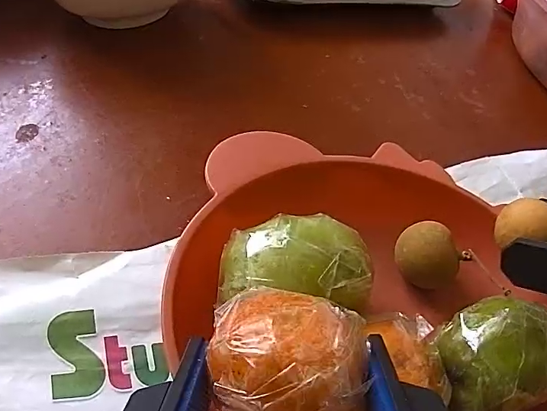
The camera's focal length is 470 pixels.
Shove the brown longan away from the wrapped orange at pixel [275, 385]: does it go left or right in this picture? right
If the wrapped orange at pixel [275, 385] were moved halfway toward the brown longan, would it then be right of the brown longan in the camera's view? no
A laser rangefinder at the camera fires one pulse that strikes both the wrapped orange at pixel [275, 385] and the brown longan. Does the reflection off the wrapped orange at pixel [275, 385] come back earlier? yes
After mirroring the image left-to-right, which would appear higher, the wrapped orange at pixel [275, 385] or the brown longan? the brown longan
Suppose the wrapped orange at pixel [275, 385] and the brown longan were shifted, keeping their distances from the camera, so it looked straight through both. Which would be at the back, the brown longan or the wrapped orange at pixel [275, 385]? the brown longan
